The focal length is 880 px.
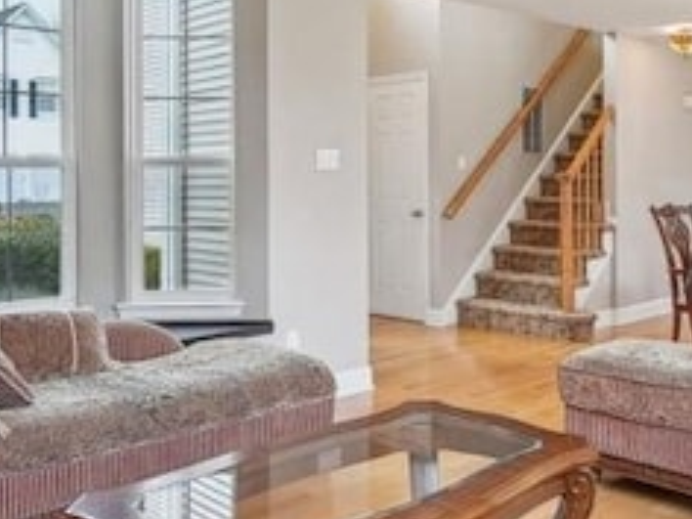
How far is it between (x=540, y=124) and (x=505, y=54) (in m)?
0.79

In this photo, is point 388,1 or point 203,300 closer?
point 203,300

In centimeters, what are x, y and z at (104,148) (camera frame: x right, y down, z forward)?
(-119, -58, 465)

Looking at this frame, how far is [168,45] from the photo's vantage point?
468 centimetres

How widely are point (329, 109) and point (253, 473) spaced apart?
277cm

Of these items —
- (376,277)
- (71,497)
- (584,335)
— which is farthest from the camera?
(376,277)

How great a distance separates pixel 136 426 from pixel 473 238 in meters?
4.53

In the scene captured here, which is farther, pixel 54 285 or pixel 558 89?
pixel 558 89

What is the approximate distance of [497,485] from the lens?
2117 millimetres

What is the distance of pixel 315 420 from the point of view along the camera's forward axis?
364cm

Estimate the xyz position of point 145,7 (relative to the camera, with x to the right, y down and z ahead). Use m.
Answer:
(-1.01, -1.31, 4.64)

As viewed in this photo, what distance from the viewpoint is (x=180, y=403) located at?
3.28 metres

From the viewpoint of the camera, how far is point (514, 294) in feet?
22.8

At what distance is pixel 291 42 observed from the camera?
4.59 meters

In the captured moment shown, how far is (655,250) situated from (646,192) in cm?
56

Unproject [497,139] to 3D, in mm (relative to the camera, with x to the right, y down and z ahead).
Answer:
(1320, -1041, 7409)

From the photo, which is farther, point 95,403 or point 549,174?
point 549,174

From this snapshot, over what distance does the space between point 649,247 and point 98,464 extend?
5227mm

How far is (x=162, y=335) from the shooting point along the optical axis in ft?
13.1

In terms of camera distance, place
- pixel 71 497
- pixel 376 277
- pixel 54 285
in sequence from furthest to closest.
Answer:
1. pixel 376 277
2. pixel 54 285
3. pixel 71 497

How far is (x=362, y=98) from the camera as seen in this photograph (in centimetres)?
491

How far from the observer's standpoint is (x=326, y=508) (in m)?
2.13

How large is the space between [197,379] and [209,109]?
178cm
